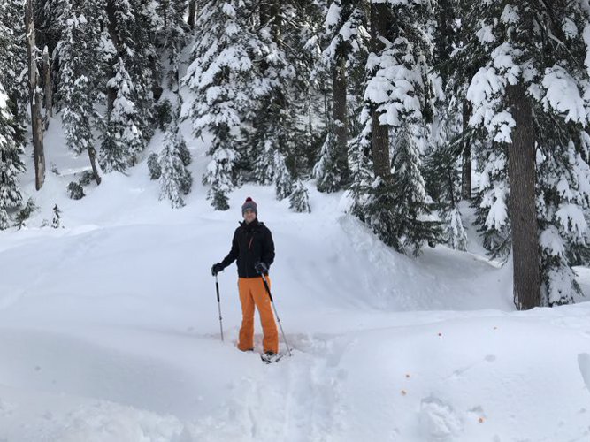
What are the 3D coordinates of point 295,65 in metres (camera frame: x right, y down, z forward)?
(-0.05, -5.71, 24.71)

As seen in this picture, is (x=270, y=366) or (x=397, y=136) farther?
(x=397, y=136)

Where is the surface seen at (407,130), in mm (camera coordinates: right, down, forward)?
(2363, -1938, 14568)

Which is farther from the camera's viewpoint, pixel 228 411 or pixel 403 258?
pixel 403 258

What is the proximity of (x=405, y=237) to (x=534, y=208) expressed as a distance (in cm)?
345

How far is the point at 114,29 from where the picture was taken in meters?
32.3

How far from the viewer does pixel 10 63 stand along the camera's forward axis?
3104cm

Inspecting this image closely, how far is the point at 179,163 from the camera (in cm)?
2649

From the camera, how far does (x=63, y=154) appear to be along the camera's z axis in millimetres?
35031

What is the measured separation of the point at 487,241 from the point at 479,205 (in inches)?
224

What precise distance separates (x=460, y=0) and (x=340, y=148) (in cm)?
981

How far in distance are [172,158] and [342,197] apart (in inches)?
490

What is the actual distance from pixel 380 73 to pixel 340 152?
766cm

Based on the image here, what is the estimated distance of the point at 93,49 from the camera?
3049 cm

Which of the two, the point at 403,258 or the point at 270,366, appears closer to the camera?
the point at 270,366

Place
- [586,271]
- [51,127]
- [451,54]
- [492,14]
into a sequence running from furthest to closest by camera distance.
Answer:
[51,127], [586,271], [451,54], [492,14]

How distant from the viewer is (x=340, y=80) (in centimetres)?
2110

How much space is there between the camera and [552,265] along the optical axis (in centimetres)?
1222

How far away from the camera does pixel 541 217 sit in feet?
40.4

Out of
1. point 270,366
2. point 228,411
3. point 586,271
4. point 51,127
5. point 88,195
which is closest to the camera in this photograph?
point 228,411

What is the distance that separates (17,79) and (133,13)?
22.3 feet

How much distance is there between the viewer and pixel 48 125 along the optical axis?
37.0 meters

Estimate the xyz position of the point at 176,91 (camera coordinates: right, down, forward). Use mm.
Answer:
(-6248, -6785, 34655)
